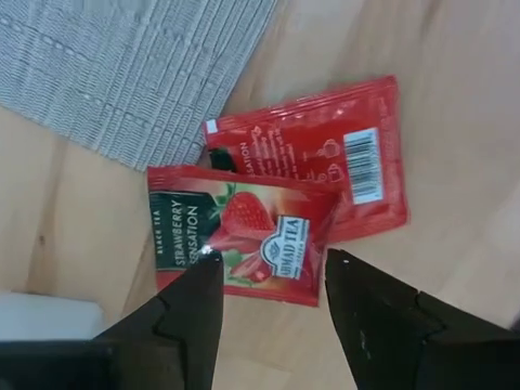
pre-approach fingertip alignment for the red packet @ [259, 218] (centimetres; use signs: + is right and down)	[-0.2, -0.1]
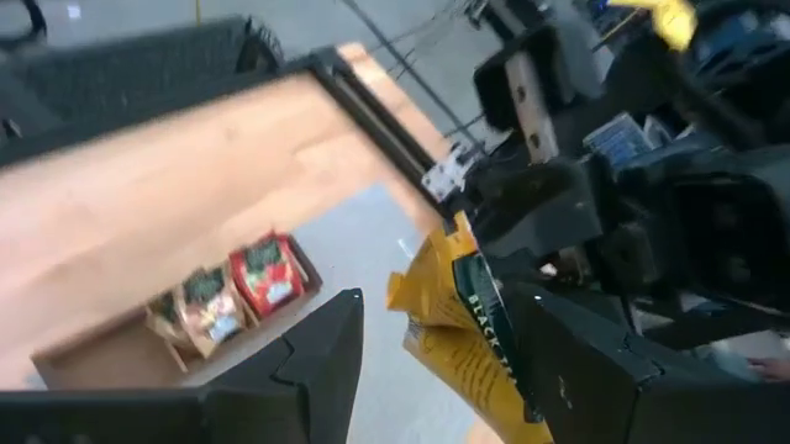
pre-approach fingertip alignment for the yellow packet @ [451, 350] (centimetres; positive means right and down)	[+0.5, +1.7]
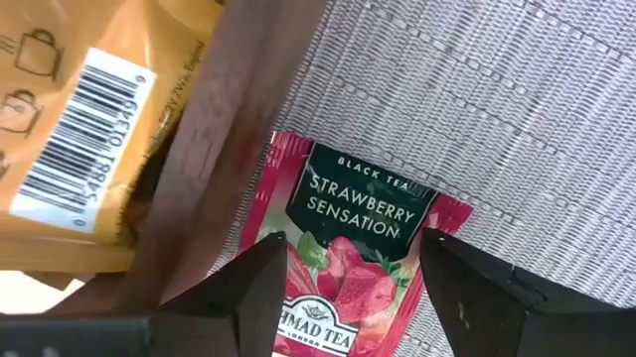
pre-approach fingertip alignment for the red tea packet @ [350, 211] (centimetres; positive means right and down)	[-0.1, -1.2]
